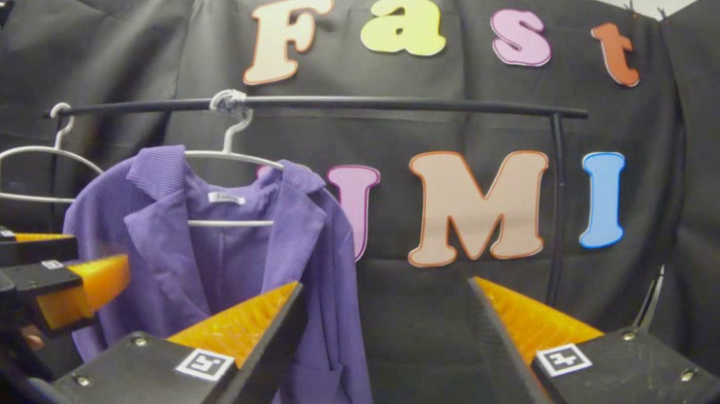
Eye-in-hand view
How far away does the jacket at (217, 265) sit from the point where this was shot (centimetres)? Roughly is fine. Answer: It's 39 centimetres away.
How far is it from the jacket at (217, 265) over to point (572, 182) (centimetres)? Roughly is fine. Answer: Best guess: 79 centimetres.
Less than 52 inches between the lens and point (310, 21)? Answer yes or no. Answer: yes
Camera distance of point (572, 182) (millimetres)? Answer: Somewhere near 655 millimetres.
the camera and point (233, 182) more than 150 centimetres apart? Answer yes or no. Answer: no
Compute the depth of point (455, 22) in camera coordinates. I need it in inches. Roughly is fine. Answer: It's 28 inches away.
